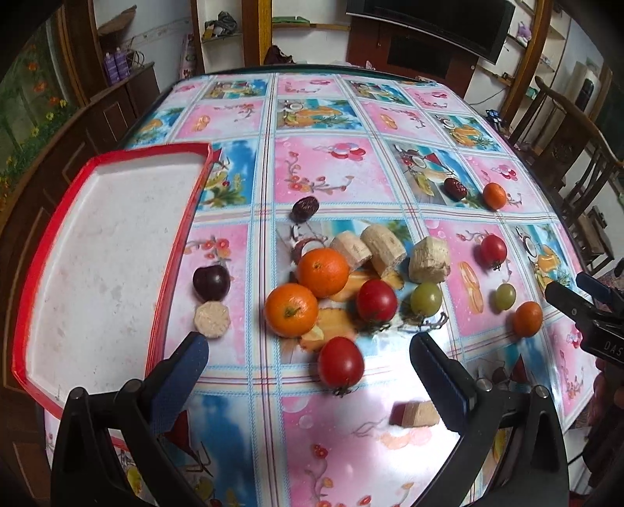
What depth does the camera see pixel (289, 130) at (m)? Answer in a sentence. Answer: As far as I can tell, pixel (289, 130) is 0.29 m from the camera.
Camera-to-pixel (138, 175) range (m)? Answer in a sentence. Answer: From where the picture was taken, pixel (138, 175) is about 0.23 m away.
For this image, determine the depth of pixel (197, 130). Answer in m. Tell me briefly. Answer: The z-distance from the camera to pixel (197, 130) is 0.28 m.
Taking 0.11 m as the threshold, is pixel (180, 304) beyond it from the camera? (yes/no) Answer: Yes
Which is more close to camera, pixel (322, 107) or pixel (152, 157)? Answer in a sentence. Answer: Looking at pixel (322, 107) and pixel (152, 157), what sits nearer the lens is pixel (152, 157).
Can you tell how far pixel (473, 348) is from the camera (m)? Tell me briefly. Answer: Pixel (473, 348) has a depth from the camera of 0.16 m.
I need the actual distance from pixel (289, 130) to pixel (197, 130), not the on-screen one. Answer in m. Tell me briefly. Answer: From pixel (289, 130) to pixel (197, 130) it is 0.14 m.
